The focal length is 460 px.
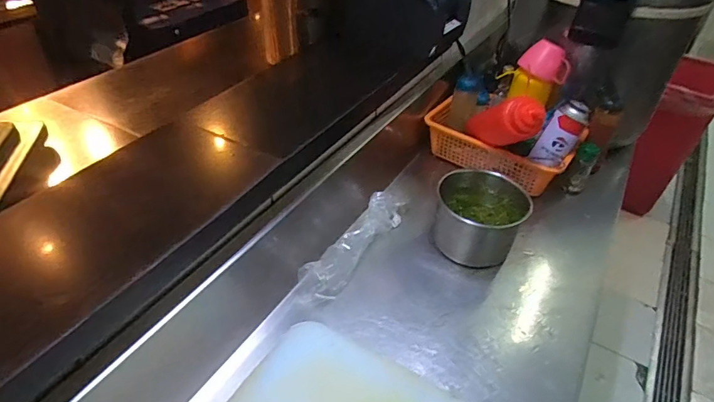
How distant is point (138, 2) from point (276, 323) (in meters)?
2.083

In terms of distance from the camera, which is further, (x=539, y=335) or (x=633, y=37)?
(x=633, y=37)

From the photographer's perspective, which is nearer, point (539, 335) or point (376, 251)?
point (539, 335)

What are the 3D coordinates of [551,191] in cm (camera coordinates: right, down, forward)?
(36.8, -1.8, 87.8)

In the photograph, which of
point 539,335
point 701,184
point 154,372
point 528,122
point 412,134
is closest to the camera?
point 154,372

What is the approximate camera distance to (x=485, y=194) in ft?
2.694

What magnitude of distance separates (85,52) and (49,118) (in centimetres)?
138.7

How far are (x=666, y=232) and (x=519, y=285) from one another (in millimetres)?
1393

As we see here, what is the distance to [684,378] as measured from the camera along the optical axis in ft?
4.882

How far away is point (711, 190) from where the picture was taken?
1990mm

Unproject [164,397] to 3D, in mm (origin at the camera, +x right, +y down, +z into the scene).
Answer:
(-234, 239, 564)

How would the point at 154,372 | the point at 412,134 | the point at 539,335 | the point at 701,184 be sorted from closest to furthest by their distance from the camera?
the point at 154,372, the point at 539,335, the point at 412,134, the point at 701,184

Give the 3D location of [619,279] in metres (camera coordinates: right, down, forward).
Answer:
(0.973, 0.290, 1.718)

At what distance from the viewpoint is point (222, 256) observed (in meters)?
0.579

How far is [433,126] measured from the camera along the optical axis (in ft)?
3.013

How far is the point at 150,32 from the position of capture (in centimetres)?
227.1

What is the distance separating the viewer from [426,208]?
0.938m

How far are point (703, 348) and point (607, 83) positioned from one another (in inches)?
52.49

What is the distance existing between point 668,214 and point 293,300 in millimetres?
1926

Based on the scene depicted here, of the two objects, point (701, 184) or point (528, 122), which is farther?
point (701, 184)

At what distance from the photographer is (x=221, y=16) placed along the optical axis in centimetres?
236.7

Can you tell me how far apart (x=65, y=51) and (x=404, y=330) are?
2.080m

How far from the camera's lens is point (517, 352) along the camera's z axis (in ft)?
2.192
